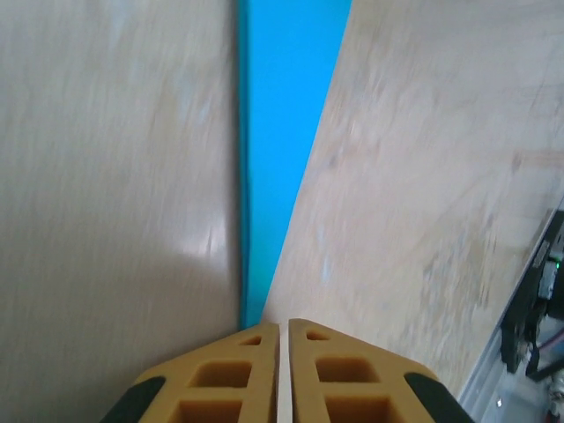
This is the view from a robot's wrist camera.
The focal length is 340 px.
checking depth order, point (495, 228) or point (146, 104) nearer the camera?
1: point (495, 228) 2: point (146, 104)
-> 2
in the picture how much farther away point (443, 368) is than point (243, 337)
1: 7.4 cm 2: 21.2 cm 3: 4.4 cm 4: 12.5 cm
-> 4
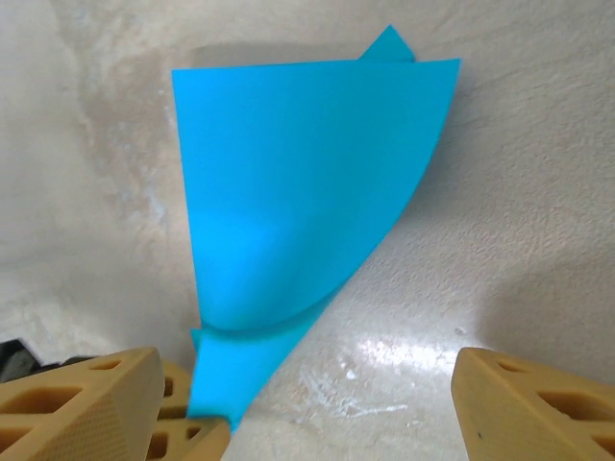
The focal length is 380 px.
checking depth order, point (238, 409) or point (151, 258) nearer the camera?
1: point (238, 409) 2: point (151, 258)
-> 1
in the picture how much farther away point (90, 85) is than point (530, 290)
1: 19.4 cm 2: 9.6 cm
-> 2
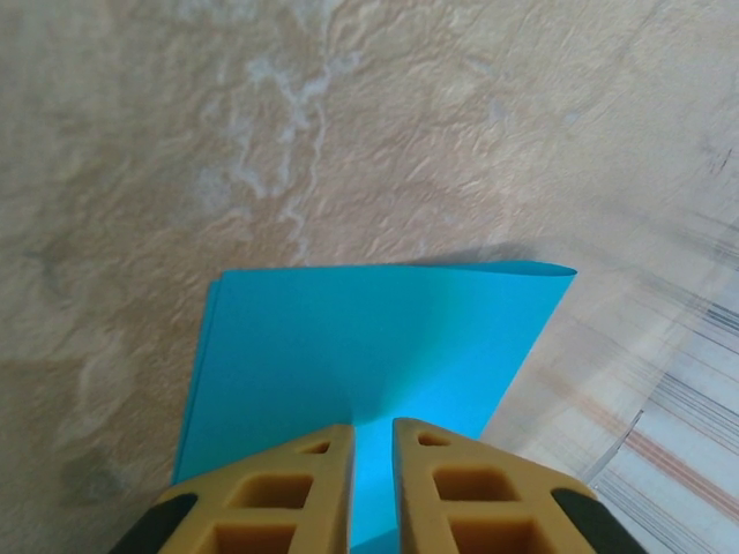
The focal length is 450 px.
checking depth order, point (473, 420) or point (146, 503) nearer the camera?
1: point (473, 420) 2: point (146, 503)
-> 2
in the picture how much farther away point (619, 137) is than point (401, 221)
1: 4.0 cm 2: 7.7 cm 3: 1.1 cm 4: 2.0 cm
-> 1
